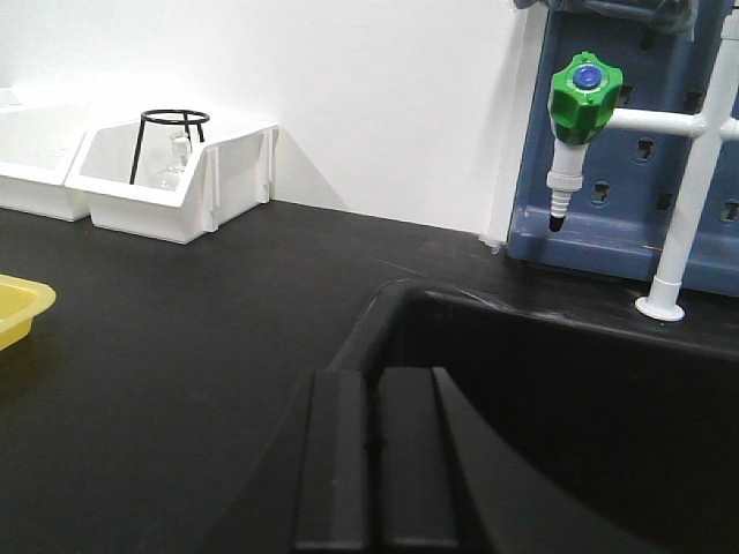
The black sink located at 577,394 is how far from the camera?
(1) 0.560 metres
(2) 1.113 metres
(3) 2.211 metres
1
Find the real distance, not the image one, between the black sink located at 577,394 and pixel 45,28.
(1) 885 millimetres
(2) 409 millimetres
1
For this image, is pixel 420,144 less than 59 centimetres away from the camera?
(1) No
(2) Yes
1
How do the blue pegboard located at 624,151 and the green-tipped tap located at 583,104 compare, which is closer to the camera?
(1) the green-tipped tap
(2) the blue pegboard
1
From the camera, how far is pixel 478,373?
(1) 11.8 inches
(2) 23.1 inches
2
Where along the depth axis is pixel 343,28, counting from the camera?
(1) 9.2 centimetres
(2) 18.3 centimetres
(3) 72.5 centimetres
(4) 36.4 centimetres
3
